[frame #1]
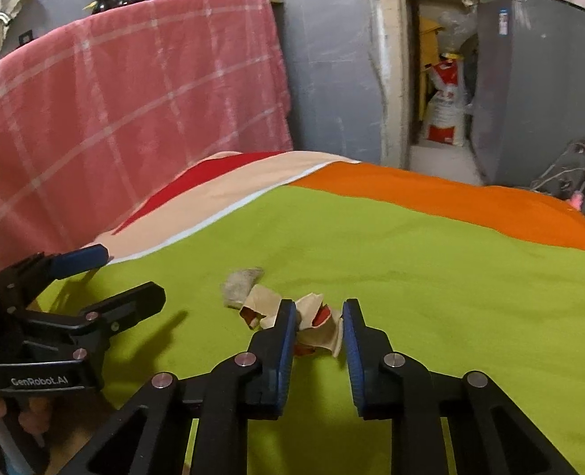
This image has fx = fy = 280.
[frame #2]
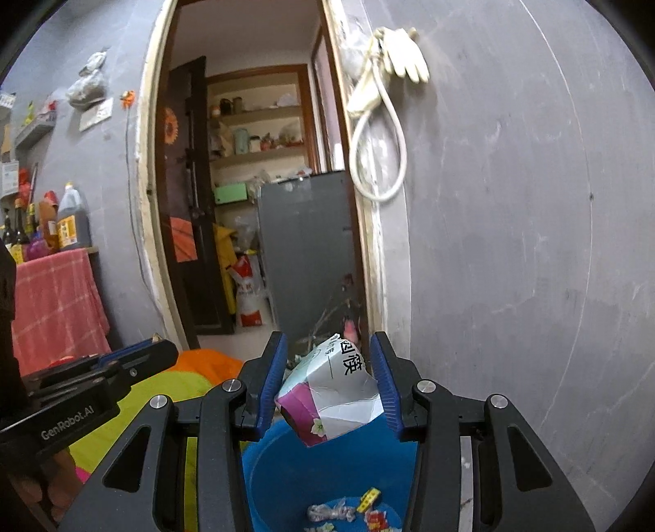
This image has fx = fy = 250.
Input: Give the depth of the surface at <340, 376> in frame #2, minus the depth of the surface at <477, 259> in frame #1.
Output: -2.2 in
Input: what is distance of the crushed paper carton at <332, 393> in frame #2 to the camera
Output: 3.6 in
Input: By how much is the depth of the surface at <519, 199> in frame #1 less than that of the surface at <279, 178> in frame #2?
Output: 67.2 in
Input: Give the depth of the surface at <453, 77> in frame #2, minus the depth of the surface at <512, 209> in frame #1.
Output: 8.2 in
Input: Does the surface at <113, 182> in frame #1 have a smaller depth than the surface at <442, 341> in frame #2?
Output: yes
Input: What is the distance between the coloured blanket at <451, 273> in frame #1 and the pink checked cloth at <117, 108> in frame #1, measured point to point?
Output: 14.0 in
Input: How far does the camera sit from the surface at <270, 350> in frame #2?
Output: 4.0 in
